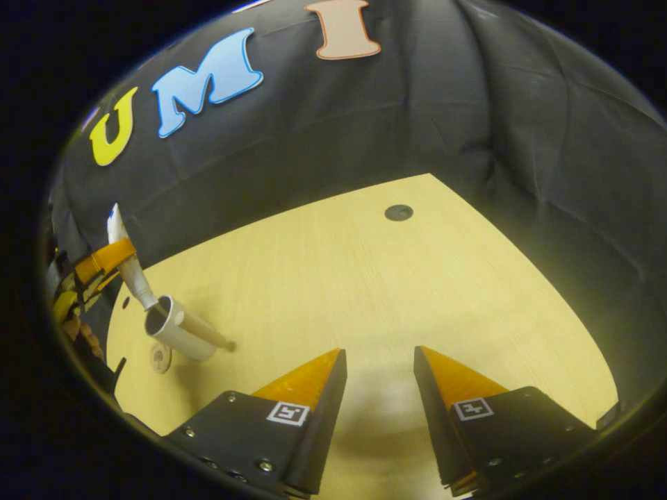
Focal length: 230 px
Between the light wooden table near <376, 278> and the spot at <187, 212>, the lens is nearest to the light wooden table near <376, 278>.
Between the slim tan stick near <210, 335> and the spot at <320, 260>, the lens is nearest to the slim tan stick near <210, 335>.
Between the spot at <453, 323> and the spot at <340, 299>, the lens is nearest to the spot at <453, 323>.
